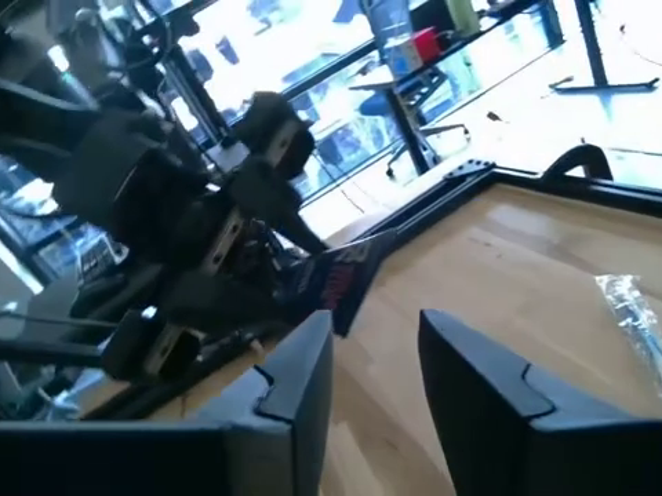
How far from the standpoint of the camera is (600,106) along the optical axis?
2.665 metres

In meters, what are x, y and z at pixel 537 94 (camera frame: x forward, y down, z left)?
(3.331, -1.169, -1.568)

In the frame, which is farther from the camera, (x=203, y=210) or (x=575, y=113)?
(x=575, y=113)

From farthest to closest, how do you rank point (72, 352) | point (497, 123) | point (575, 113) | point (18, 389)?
point (497, 123)
point (575, 113)
point (18, 389)
point (72, 352)

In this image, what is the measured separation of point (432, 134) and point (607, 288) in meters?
3.323

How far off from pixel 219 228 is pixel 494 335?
27.4 centimetres

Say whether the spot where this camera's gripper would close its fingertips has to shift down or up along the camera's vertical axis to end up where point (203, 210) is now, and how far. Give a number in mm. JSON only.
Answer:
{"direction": "up", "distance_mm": 40}

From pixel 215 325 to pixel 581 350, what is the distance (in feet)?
0.931

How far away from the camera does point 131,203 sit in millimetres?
230

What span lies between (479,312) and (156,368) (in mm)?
310

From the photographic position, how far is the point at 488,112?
3437mm

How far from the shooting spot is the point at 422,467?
1.086 feet

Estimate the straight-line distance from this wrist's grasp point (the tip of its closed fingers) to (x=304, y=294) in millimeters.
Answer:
119

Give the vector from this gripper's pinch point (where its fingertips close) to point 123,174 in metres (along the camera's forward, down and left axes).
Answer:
(0.112, -0.055, 0.115)

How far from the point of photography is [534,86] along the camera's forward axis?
3425 mm

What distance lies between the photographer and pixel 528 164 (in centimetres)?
60.7

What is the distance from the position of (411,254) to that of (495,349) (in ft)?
1.718

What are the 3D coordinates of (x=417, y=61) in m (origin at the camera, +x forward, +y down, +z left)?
(2.139, -0.905, -0.418)

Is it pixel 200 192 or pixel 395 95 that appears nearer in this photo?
pixel 200 192

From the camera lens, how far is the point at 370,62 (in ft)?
11.142

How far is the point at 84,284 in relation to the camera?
0.970m

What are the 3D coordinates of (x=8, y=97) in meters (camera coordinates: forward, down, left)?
(0.234, -0.079, 0.169)

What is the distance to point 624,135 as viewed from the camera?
2.250m

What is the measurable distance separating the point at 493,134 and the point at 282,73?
1602mm

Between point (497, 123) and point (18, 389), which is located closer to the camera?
point (18, 389)

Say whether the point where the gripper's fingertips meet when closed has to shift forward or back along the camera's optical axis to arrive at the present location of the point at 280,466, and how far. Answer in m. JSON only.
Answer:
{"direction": "back", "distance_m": 0.057}

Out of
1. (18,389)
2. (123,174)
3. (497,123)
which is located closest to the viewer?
(123,174)
